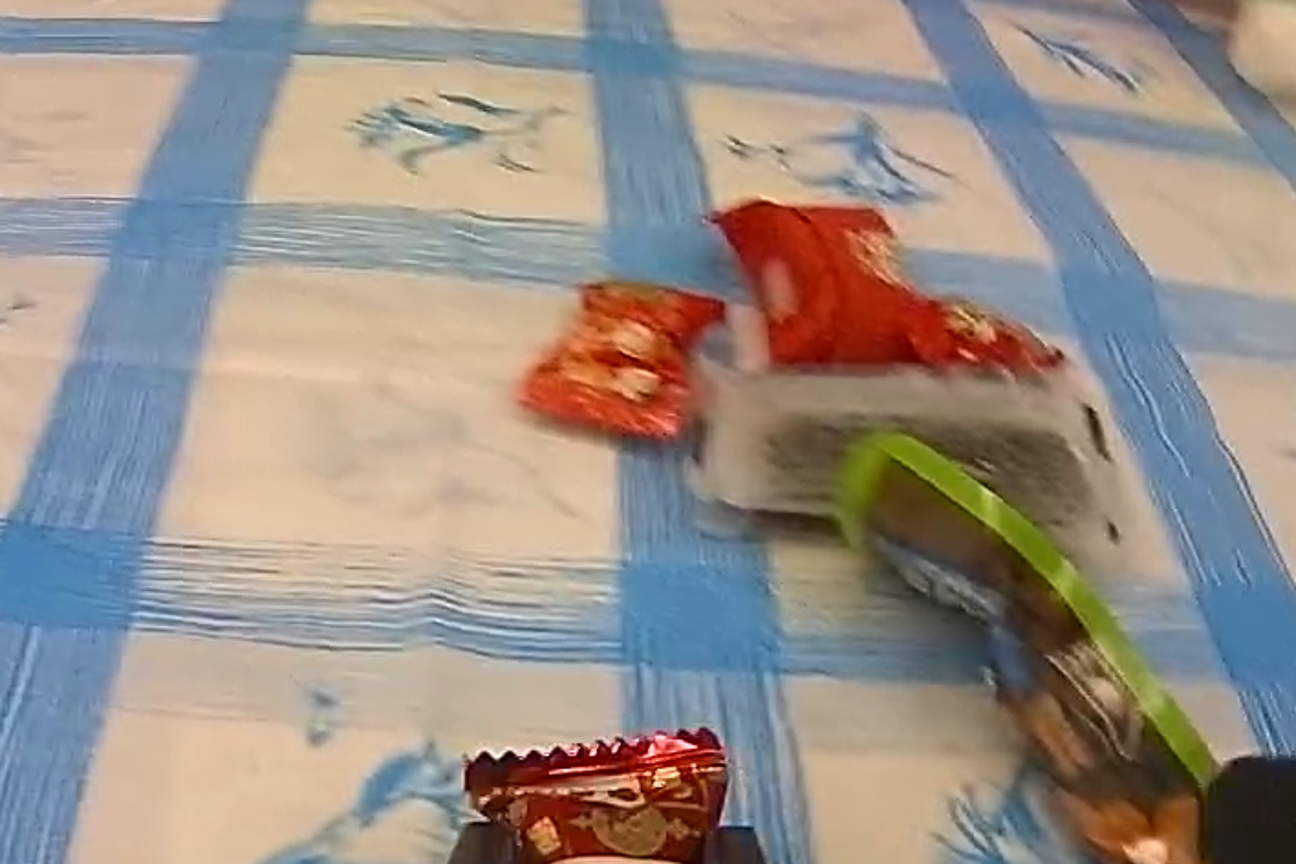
In the wrist camera image, does the small red packet at [626, 357] need to be moved right or left to be at the green-edged pouch?
right
From what you can see, is the small red packet at [626, 357] narrow enough to fit between fingers opened to 6.5 centimetres? Reply YES or NO.
YES
In the wrist camera image, does the grey packet at [797, 447] need to be moved right or left to be at the green-edged pouch?
right
What horizontal direction, left or right, takes the green-edged pouch to the larger red wrapper in this picture?
left
Which way, up or down in the image, would the green-edged pouch have to slide to end up at the larger red wrapper?
up
Down or up: in the picture, where is the grey packet at [797, 447] compared with the larger red wrapper?
down
